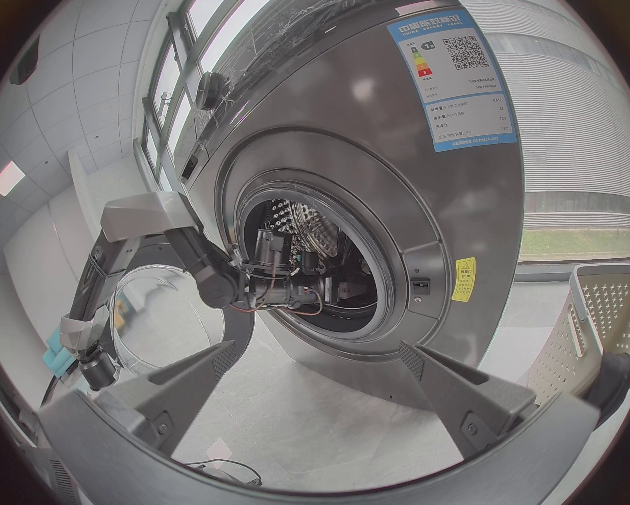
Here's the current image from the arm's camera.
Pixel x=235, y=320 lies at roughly 41.2 centimetres from the camera.
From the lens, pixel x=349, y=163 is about 15.5 centimetres away.
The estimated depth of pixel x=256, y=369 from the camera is 66.6 centimetres.
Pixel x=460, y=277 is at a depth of 14.1 centimetres.
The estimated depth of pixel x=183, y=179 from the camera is 36.2 centimetres.
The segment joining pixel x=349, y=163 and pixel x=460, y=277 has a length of 15.5 centimetres.
